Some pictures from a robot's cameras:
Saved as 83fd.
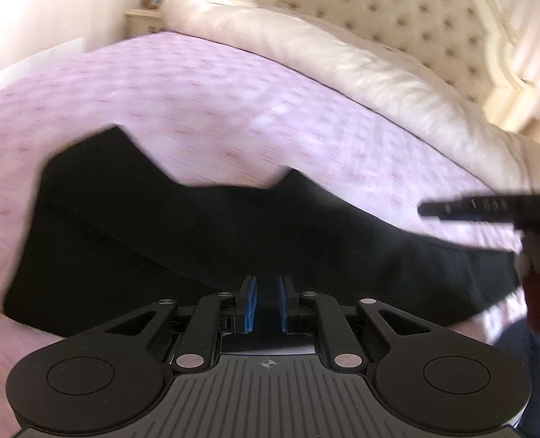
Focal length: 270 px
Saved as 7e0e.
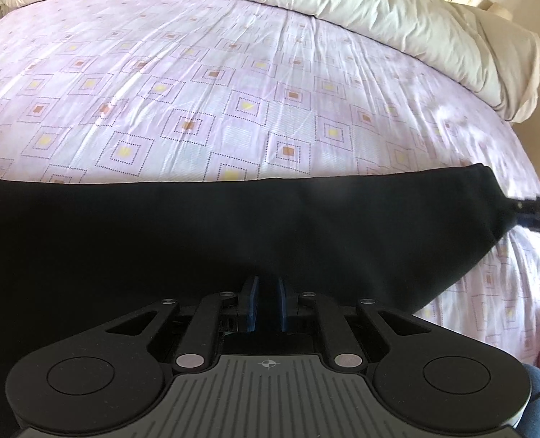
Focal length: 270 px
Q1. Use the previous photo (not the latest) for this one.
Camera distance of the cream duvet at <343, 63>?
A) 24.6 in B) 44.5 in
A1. A)

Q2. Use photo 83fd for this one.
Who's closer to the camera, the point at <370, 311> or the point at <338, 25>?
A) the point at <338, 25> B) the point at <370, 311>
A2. B)

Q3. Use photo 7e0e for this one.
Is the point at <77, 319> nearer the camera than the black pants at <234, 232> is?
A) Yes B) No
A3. A)

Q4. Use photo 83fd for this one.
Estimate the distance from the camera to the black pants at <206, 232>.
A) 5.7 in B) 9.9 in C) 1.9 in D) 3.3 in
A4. B)

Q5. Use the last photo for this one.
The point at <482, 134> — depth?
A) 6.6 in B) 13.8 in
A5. B)

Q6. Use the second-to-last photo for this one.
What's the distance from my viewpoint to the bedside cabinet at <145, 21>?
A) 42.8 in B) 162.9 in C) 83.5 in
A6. A)

